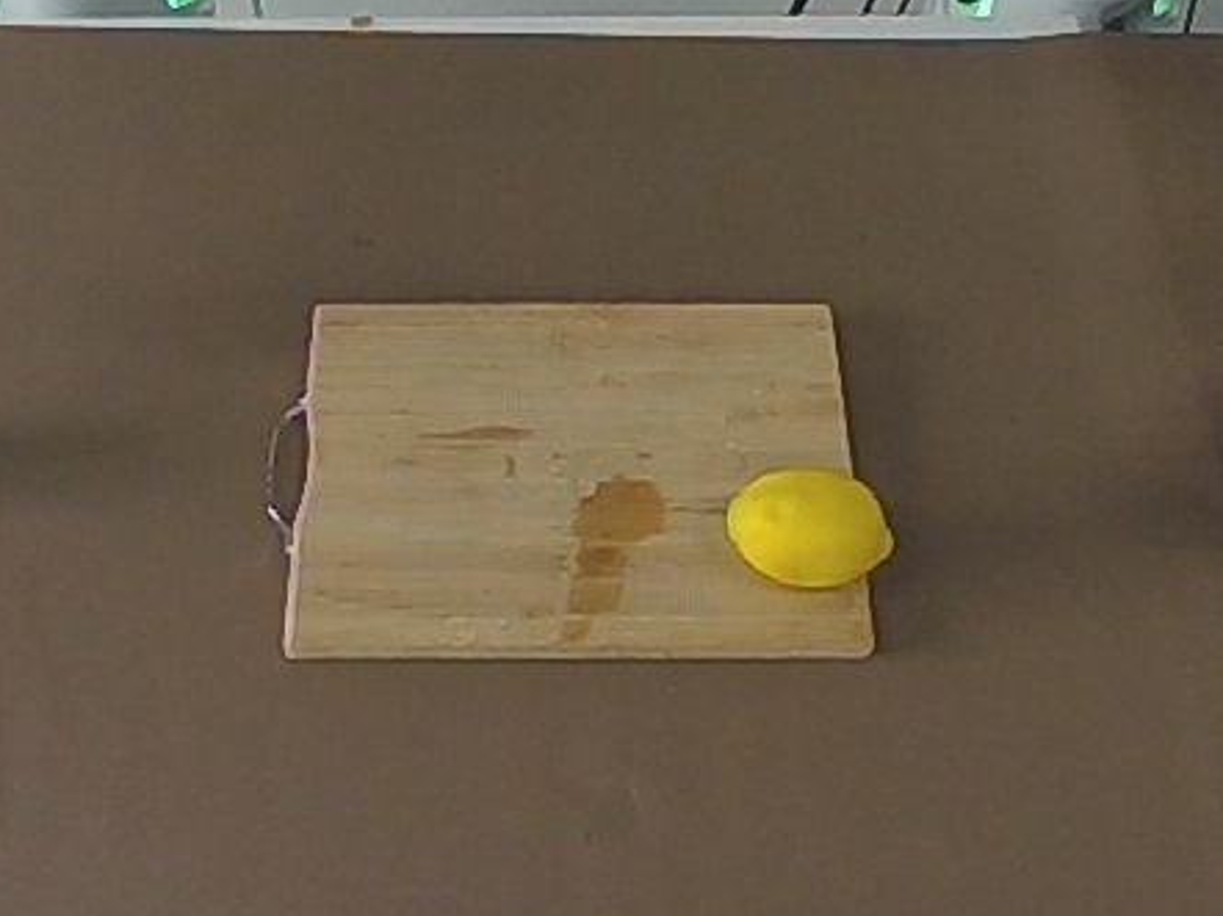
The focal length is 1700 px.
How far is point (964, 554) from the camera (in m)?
1.00
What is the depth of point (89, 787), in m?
0.91
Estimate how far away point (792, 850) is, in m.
0.89
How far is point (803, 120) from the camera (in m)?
1.21
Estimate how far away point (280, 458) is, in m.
1.03
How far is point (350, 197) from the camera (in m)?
1.15
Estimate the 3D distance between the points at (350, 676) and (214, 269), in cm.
31.0
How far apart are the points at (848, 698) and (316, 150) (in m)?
0.53
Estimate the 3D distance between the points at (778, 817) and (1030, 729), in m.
0.15
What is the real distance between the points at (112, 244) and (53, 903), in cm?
44.1
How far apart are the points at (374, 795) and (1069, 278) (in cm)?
56.4
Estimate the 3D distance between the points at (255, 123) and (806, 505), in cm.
50.4
